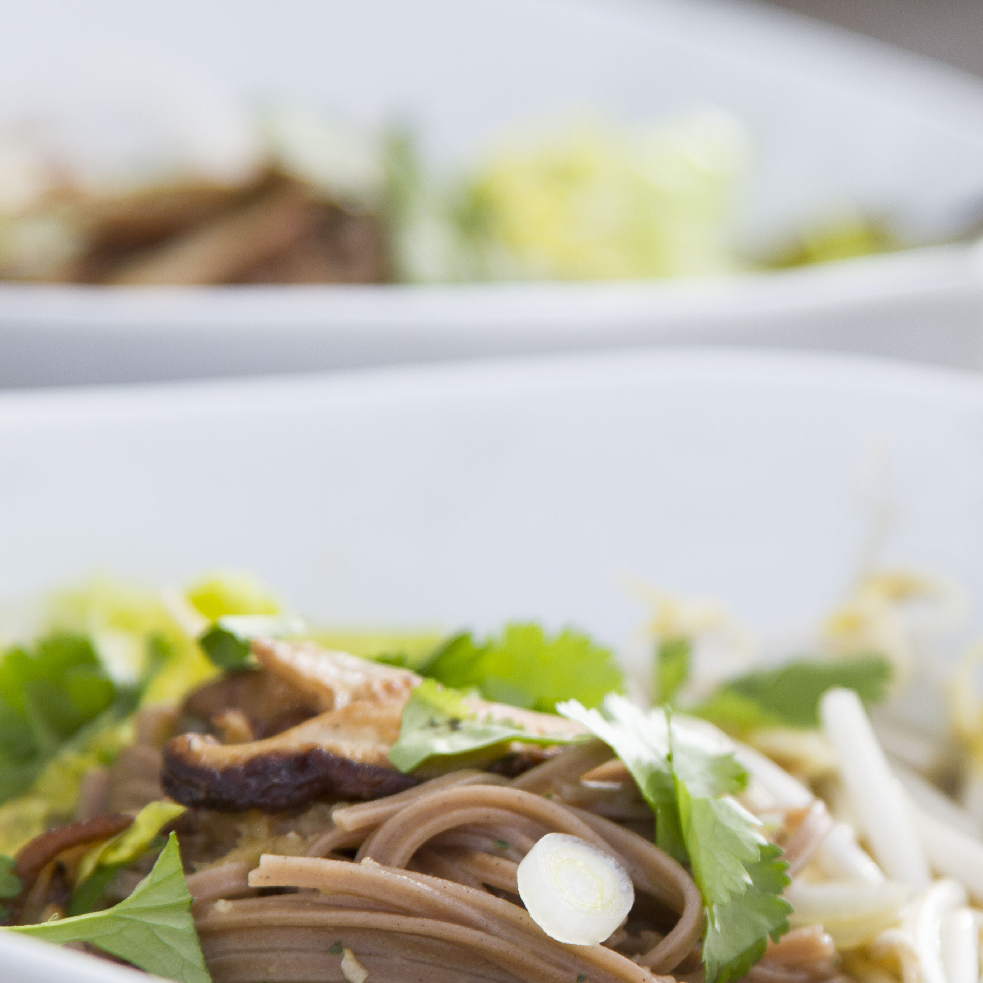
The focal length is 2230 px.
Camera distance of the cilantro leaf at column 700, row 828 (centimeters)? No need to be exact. 27 centimeters
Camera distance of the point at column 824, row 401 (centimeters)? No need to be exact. 37 centimeters
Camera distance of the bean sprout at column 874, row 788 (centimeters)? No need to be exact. 32 centimeters
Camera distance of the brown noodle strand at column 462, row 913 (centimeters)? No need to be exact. 26 centimeters
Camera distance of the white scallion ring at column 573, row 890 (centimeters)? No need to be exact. 26 centimeters
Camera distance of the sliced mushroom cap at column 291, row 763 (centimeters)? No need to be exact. 27 centimeters
